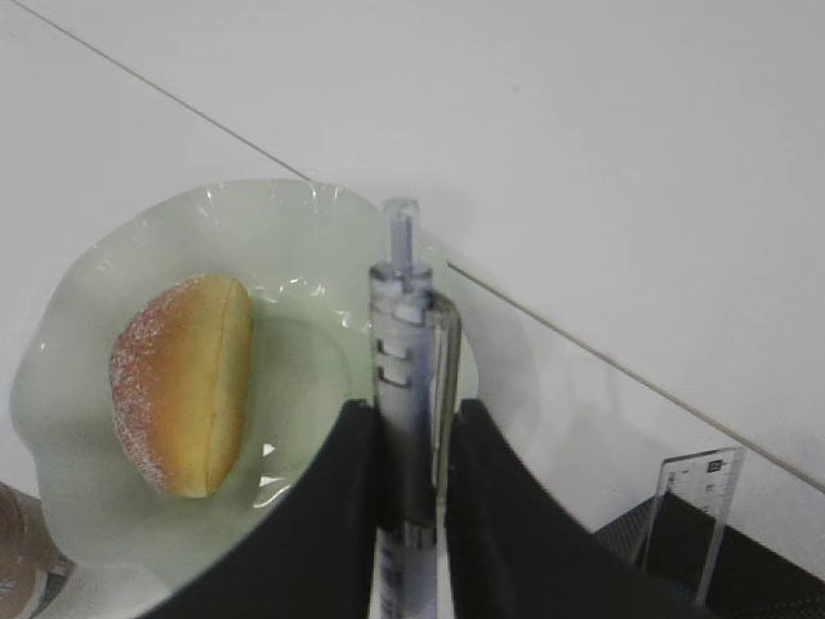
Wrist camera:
**Question:** The arm sets a ruler down so it separates the grey pen at column 417, row 325 from the bread at column 178, row 366. Which side of the ruler is the bread at column 178, row 366 on in the image, left or right?
**Answer:** Left

**Question:** If the arm swaps the places of the grey pen at column 417, row 325 and the bread at column 178, row 366, which way does the bread at column 178, row 366 travel in the image, right or left?
**Answer:** Right

